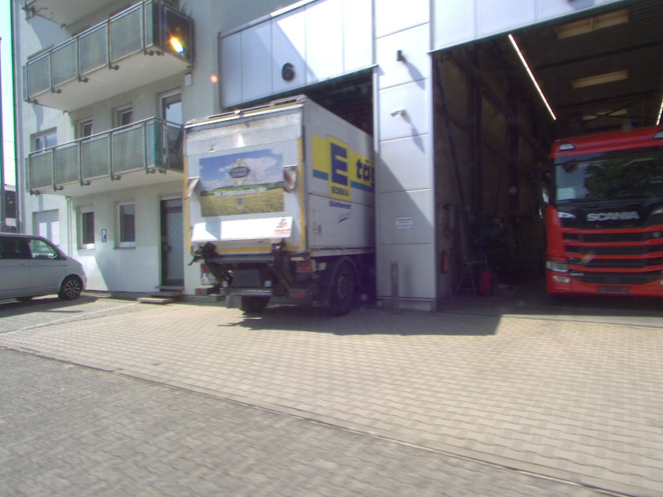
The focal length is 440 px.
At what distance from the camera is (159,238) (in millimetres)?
12583

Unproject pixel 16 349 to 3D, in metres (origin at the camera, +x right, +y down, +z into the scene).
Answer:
(-4.78, 1.47, 6.83)

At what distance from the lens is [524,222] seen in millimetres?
17669

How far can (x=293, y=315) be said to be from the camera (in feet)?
28.9

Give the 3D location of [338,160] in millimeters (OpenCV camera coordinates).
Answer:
(125, -1543, 7965)

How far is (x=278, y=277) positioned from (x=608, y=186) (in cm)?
735

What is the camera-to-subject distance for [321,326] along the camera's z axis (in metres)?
7.51

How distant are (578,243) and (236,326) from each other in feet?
21.7

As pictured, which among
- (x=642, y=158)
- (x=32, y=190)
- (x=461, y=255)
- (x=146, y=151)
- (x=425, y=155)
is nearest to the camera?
(x=425, y=155)

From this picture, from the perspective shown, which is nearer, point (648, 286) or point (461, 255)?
point (648, 286)

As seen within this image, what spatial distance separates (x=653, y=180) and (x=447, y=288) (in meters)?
4.91

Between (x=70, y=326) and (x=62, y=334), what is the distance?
3.29 ft

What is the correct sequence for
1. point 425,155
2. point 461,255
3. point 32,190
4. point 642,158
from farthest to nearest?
point 32,190 → point 461,255 → point 642,158 → point 425,155

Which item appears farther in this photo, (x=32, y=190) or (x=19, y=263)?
(x=32, y=190)

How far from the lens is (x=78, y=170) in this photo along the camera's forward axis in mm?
12571

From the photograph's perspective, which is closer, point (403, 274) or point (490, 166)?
point (403, 274)

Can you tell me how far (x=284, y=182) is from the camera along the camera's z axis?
7079 millimetres

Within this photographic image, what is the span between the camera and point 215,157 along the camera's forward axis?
7842 millimetres

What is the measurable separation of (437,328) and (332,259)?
7.79ft

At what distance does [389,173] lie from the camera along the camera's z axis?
868 centimetres

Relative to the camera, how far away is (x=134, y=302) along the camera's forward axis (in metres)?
12.0

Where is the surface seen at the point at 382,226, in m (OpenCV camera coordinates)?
(1.03, -0.41, 8.78)

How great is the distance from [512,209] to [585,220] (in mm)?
10142
